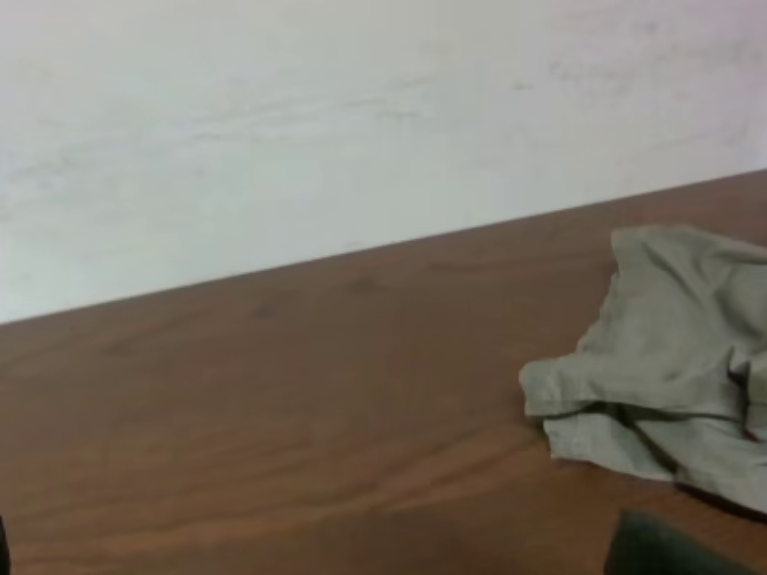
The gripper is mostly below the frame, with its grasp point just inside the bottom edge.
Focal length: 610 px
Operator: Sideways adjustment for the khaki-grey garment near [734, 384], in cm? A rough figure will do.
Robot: right 19
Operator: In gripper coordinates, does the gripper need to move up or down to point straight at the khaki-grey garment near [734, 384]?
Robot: down
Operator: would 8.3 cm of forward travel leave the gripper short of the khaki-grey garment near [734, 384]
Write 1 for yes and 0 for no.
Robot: 1
